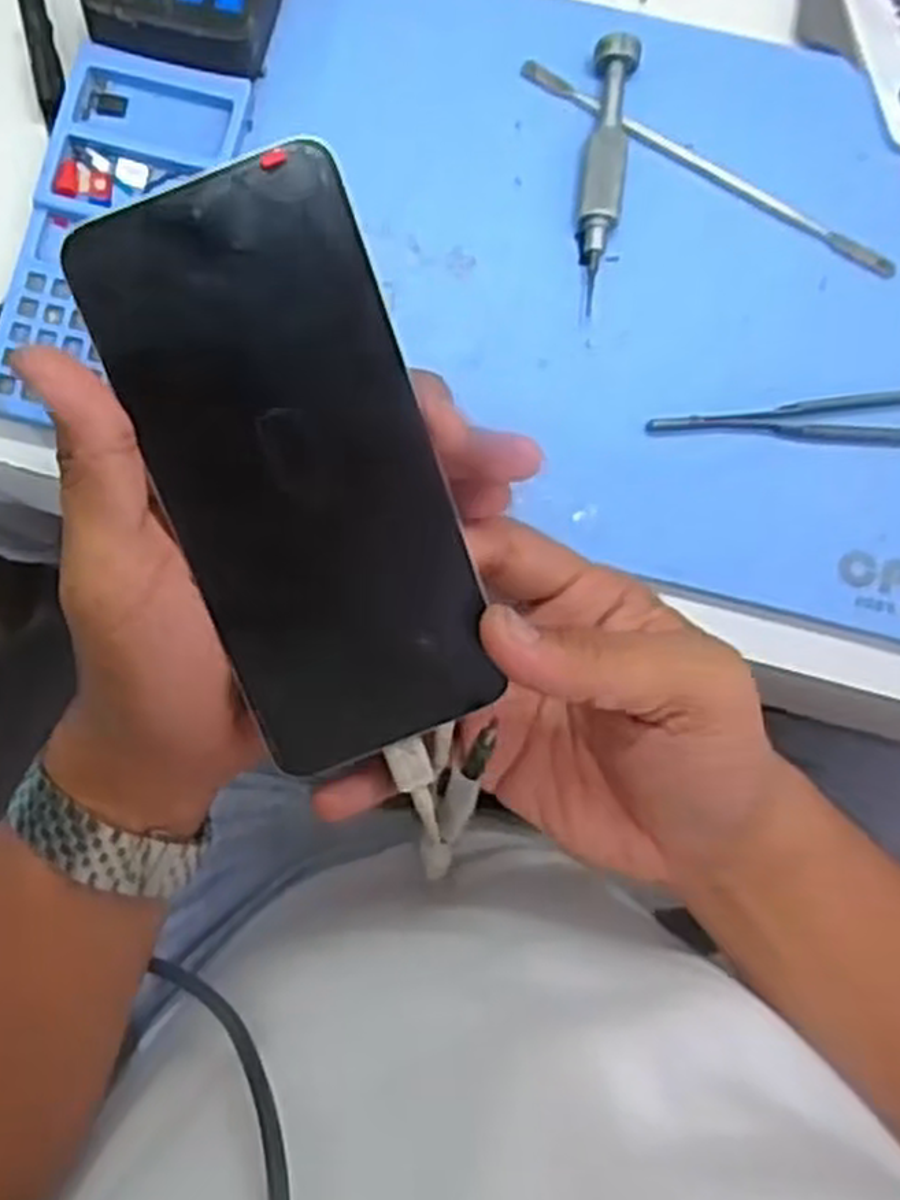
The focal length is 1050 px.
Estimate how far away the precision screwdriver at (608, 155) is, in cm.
40.1
